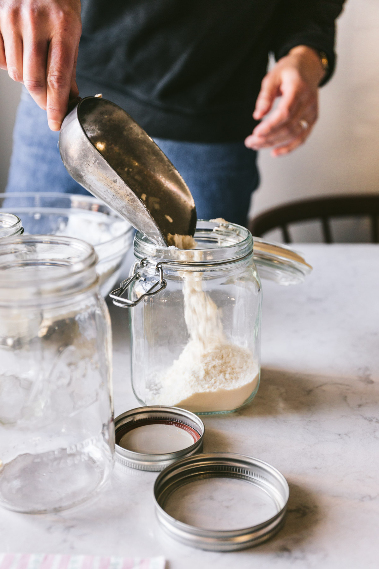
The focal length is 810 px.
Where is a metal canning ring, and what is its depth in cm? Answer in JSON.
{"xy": [219, 470], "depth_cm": 57.7}
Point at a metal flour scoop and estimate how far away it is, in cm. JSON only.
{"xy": [125, 169], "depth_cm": 63.3}
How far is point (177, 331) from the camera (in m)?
0.648
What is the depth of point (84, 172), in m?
0.617
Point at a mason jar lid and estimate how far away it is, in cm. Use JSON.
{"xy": [221, 501], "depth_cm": 55.5}
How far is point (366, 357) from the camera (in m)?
0.752
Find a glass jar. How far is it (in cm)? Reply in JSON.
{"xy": [201, 316], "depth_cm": 64.2}
